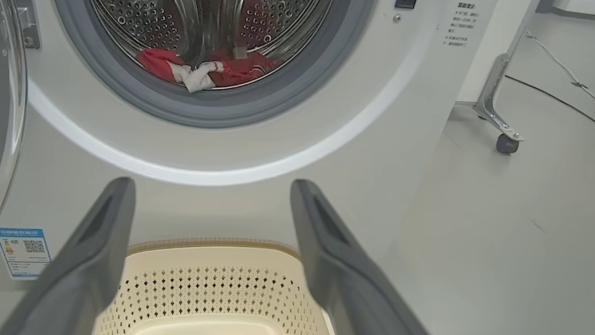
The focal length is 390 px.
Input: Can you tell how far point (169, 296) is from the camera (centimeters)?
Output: Its depth is about 51.1 centimeters.
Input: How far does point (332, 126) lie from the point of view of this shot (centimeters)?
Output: Close to 47.3 centimeters.
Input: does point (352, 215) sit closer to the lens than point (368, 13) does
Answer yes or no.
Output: No
